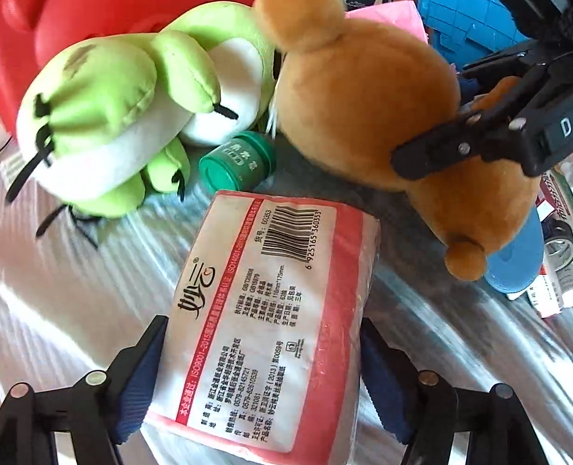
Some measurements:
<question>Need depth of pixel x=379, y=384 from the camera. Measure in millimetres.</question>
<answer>80</answer>
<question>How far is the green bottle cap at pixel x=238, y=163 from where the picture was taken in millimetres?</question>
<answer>175</answer>
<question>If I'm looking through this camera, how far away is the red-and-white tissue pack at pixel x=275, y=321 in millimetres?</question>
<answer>98</answer>
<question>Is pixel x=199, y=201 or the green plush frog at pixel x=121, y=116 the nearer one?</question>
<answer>green plush frog at pixel x=121, y=116</answer>
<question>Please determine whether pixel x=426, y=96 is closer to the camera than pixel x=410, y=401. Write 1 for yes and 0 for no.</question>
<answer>0</answer>
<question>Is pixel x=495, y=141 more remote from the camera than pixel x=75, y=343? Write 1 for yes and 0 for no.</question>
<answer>0</answer>
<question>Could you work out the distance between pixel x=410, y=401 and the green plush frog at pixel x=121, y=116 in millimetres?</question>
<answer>170</answer>
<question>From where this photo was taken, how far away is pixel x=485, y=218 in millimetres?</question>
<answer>124</answer>
